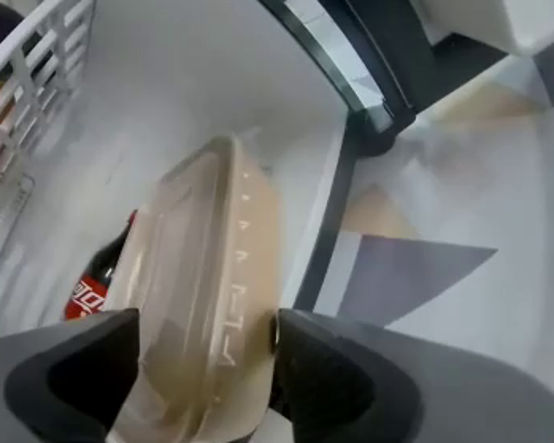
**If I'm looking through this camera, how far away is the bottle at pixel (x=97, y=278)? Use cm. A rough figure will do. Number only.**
18

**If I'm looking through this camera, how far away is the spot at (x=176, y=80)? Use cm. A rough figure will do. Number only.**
14

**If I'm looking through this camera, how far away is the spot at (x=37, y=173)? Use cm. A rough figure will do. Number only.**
16

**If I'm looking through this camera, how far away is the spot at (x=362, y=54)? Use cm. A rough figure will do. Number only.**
12

